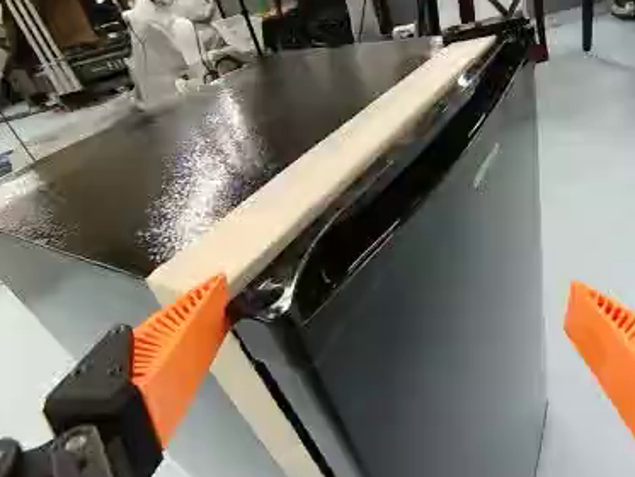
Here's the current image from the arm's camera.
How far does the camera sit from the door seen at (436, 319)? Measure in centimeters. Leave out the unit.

28.5

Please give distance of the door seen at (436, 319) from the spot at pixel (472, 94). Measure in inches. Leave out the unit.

7.5

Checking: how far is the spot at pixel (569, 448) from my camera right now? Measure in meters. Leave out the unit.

0.770

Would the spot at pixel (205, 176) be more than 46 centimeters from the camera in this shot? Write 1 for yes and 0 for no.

0

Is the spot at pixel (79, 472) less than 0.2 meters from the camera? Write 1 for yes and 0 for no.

1

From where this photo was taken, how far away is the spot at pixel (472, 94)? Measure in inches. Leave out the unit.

12.7

